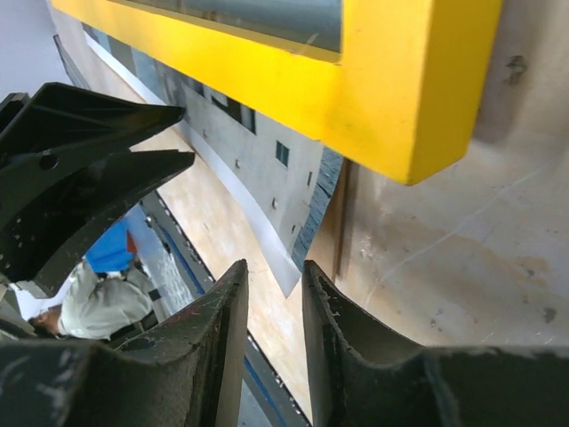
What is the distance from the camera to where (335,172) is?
0.414ft

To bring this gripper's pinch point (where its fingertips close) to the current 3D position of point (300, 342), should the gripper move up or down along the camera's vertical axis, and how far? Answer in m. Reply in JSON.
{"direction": "down", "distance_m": 0.062}

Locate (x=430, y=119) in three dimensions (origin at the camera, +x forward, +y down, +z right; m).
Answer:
(0.071, -0.017, 0.027)

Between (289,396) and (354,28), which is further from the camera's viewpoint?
(289,396)

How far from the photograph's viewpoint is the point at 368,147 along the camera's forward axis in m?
0.080

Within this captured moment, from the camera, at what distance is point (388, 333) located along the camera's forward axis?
0.266 ft

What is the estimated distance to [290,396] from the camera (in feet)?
1.064

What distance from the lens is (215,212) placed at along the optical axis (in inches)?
11.41

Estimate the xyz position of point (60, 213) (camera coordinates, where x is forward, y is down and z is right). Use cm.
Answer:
(22.7, 0.0, -13.3)

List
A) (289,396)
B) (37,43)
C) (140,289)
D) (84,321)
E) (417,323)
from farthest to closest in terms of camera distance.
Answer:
1. (140,289)
2. (84,321)
3. (37,43)
4. (289,396)
5. (417,323)

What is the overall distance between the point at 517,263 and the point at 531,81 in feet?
0.140

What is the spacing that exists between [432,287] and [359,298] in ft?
0.148

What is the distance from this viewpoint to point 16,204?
18.2 cm

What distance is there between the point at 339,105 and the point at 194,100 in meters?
0.154

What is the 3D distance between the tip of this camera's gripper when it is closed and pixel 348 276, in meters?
0.033

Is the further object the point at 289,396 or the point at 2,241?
the point at 289,396

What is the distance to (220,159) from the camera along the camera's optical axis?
0.217 metres

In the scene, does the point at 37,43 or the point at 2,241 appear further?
the point at 37,43

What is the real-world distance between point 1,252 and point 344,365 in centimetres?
19.6

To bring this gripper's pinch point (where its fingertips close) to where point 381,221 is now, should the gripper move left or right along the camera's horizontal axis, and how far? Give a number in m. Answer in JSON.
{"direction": "right", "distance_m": 0.036}

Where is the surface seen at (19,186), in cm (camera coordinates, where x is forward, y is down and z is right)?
(18.0, -1.3, -12.5)

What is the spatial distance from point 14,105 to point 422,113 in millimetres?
231

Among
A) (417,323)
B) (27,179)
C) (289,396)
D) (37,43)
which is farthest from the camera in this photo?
(37,43)

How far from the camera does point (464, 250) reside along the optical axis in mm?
104

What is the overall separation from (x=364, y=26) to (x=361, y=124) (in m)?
0.019

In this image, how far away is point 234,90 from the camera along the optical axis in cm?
12.2

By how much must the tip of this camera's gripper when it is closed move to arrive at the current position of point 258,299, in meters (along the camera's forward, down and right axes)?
(0.139, 0.043, -0.016)
